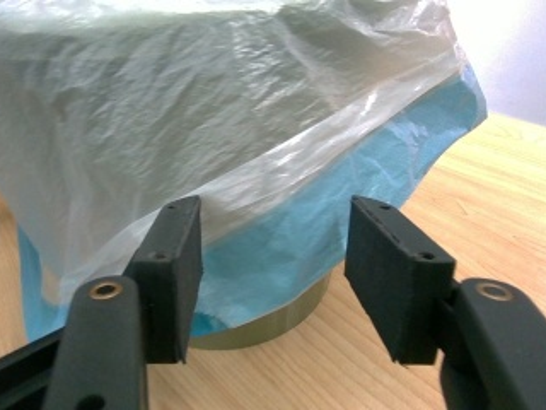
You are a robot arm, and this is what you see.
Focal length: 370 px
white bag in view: yes
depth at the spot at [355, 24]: 13.6 cm
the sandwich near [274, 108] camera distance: no sandwich visible
